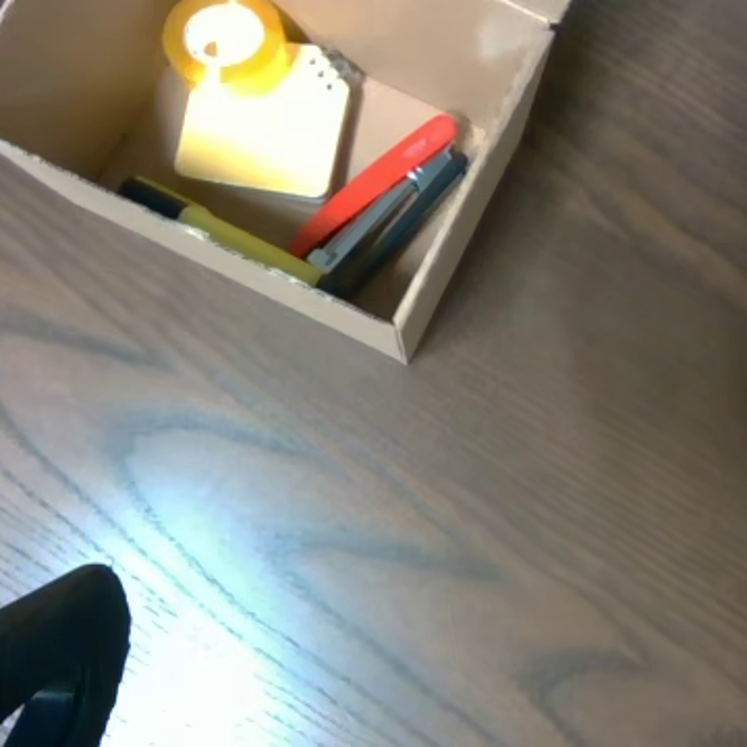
Query: The box seen at (61,90), left or right of the fingertips, and how much? Roughly is fine. Tell me briefly.
Result: Best guess: 17cm left.
Query: Is the yellow tape roll seen at (227,48) within a radius of 80cm around the gripper fingertips? (Y/N)
Result: Y
Query: If we only count the gripper's forward direction, how far is the box seen at (61,90) from the fingertips? Roughly is fine. Tell me briefly.
Result: The box seen at (61,90): 24cm.
Query: Up or down, and how much, to bring the fingers in line with the box seen at (61,90) in the wrist camera picture? Roughly is fine. Answer in a sentence.
Result: The box seen at (61,90) is 6cm up.
